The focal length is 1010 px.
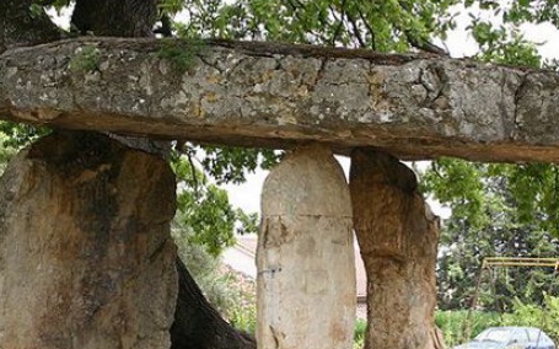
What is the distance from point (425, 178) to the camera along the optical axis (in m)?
13.1

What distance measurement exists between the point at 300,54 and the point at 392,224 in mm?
1980

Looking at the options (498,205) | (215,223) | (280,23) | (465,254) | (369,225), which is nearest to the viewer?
(369,225)

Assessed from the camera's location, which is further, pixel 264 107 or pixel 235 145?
pixel 235 145

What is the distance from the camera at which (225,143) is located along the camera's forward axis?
30.5 feet

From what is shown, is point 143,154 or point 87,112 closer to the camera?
point 87,112

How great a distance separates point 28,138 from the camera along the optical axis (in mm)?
13218

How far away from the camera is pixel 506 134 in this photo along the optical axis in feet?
22.7

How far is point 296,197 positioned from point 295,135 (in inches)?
19.6

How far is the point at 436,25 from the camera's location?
11.3 meters

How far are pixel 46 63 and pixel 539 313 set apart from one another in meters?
16.1

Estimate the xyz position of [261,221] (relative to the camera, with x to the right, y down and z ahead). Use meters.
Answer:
(-0.13, 0.34, 7.34)

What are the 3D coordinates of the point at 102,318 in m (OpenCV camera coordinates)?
(-1.61, 1.31, 9.13)

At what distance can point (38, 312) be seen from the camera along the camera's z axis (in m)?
8.50

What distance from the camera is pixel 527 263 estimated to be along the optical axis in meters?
15.6

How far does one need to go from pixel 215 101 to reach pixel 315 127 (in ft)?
2.31

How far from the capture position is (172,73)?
699cm

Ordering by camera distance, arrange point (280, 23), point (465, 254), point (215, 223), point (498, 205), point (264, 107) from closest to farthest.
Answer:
point (264, 107)
point (280, 23)
point (215, 223)
point (498, 205)
point (465, 254)

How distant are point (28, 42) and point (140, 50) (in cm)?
331

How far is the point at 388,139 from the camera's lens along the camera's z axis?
7.11 metres

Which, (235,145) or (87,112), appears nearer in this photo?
(87,112)

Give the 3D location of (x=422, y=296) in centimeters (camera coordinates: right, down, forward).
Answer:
(118, 101, 833)

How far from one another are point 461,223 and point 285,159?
25765 millimetres
